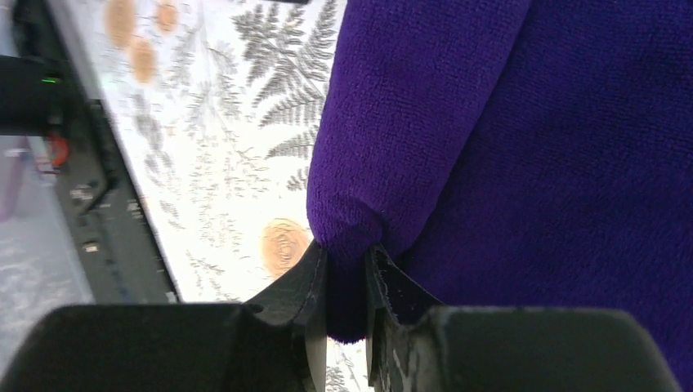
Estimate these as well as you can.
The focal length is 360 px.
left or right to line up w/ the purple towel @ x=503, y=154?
right

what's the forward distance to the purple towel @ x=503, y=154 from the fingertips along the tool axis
approx. 1.4cm

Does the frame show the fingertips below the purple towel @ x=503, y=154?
yes

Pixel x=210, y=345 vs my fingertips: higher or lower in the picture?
lower

